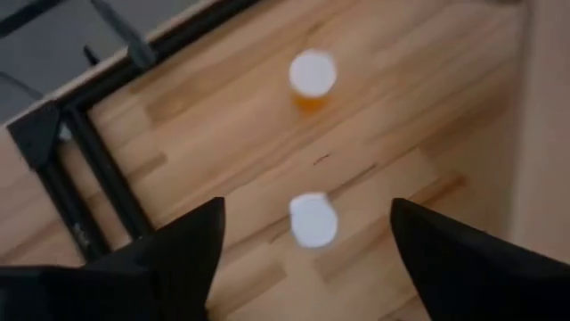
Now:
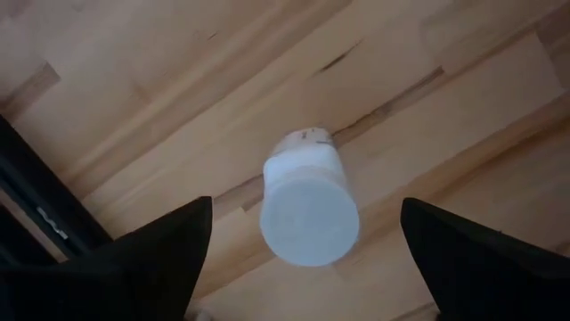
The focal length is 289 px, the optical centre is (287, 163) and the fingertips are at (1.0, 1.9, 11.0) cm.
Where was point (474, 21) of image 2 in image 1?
[390, 141]
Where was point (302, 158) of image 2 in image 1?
[314, 197]
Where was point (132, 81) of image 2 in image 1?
[207, 166]
